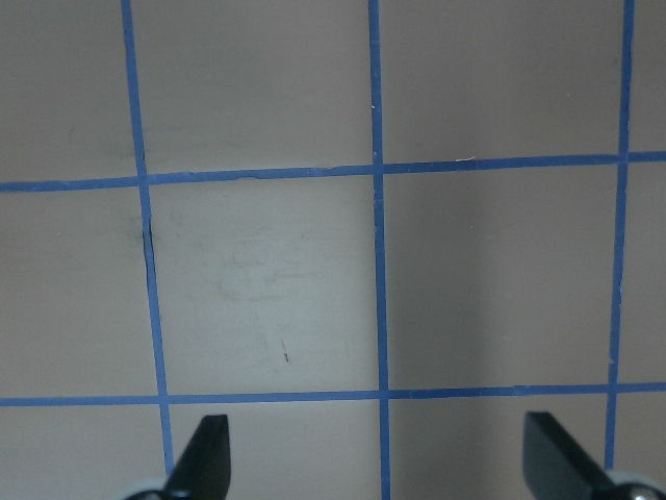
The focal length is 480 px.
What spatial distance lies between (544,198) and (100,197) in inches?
17.82

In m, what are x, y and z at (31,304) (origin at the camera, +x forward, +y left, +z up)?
(0.517, 0.329, -0.060)

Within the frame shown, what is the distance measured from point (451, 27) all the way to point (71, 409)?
22.31 inches

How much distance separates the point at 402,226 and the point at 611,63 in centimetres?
25.3

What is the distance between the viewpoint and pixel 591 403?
1.671ft

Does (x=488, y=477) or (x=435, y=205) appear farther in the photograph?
(x=488, y=477)

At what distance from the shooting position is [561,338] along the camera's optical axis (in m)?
0.50

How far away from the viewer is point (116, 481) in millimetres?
543

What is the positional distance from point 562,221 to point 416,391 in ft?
0.76

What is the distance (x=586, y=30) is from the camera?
0.46 metres

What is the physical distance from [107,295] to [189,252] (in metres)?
0.10

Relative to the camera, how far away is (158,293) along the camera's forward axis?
0.51 m

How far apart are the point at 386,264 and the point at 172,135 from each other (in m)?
0.25

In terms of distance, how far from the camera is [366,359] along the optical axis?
51.2 centimetres

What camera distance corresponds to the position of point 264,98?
1.566 ft

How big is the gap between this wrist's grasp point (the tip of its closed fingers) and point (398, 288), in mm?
343

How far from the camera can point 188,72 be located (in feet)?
1.56

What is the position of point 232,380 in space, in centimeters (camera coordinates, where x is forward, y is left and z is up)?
(52.1, 11.4, -14.2)

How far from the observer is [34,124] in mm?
489

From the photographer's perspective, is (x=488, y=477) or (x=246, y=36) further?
(x=488, y=477)

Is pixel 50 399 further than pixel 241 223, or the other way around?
pixel 50 399

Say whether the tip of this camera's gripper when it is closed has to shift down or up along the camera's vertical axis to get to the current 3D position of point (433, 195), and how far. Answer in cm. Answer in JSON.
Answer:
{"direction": "up", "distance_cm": 11.3}

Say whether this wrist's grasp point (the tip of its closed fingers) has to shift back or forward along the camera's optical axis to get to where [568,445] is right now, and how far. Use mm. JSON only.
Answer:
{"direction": "back", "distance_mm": 37}

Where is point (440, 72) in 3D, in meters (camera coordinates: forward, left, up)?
(0.467, -0.100, 0.172)

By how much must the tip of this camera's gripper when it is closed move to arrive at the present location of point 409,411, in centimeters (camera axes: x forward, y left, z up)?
(35.8, -6.6, -11.7)
